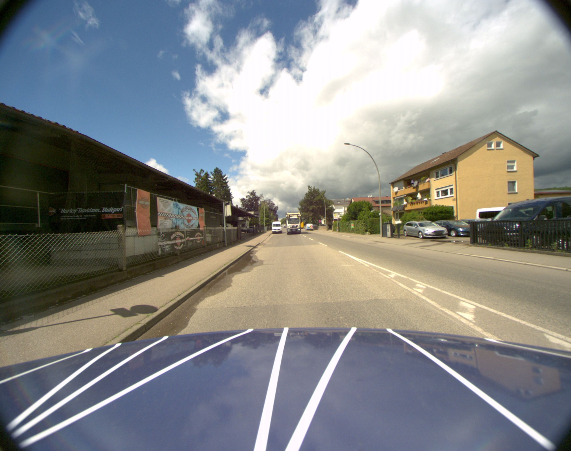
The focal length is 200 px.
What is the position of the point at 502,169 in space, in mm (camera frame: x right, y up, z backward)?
(27072, 7320, -25197)

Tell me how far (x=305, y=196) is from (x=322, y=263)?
51669mm

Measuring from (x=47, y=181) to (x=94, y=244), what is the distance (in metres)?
4.73

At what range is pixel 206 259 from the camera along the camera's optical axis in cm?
1003

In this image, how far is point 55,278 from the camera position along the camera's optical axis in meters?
5.85

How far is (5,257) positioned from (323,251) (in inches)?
513

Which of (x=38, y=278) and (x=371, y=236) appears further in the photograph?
(x=371, y=236)

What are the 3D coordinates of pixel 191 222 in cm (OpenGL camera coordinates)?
(-563, 28, -1182)

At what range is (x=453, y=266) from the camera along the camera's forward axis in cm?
726

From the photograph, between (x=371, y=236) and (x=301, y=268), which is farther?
(x=371, y=236)

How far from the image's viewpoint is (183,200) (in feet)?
64.1

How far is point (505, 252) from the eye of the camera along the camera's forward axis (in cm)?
935

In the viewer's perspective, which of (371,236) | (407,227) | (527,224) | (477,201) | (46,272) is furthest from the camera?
(477,201)

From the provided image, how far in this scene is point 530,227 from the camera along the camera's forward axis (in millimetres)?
8520

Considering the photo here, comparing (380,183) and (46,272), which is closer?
(46,272)

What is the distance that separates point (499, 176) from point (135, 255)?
37.7 metres

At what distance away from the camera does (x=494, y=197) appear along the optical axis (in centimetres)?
2520

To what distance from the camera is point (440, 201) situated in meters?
28.1

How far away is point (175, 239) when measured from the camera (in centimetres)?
818

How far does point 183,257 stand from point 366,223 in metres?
22.1

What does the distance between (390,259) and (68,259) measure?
12.4 metres

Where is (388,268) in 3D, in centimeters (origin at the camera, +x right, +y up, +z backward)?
(371, -149, -733)

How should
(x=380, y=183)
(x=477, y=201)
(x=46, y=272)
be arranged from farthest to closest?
(x=477, y=201) > (x=380, y=183) > (x=46, y=272)
